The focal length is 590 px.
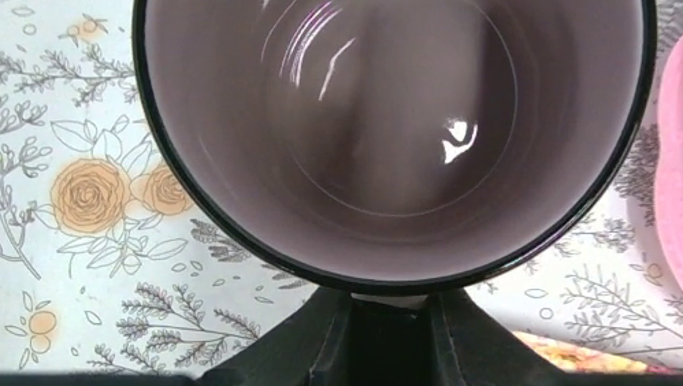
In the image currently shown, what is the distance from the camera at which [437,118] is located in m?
0.149

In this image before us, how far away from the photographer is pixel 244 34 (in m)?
0.128

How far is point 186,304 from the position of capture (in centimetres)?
29.8

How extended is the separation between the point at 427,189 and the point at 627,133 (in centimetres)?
5.8

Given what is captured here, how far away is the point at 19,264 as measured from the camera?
306mm

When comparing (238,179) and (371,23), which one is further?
(371,23)

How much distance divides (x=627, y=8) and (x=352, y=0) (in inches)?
2.74

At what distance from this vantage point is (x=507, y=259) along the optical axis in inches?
3.98

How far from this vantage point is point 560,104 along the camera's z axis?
4.84 inches

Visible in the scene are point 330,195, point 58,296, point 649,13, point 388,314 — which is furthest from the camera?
point 58,296

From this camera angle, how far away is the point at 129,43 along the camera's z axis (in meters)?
0.326

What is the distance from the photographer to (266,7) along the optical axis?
0.432ft

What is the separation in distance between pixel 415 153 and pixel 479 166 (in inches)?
0.65

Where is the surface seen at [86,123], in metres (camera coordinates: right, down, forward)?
(-0.130, -0.036, 0.318)

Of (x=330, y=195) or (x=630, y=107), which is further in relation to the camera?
(x=330, y=195)

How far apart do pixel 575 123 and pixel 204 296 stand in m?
0.225

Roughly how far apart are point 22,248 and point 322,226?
0.764ft

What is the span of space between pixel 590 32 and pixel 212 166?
7.6 centimetres

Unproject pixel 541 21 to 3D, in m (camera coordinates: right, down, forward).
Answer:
(0.044, -0.038, 0.126)

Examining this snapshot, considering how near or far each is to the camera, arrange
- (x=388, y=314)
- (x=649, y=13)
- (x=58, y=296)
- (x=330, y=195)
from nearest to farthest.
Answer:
(x=649, y=13), (x=388, y=314), (x=330, y=195), (x=58, y=296)

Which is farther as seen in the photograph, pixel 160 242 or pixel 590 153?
pixel 160 242

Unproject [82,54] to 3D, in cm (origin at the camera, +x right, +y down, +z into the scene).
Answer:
(-13.6, -7.4, 32.6)

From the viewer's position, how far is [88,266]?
11.97 inches
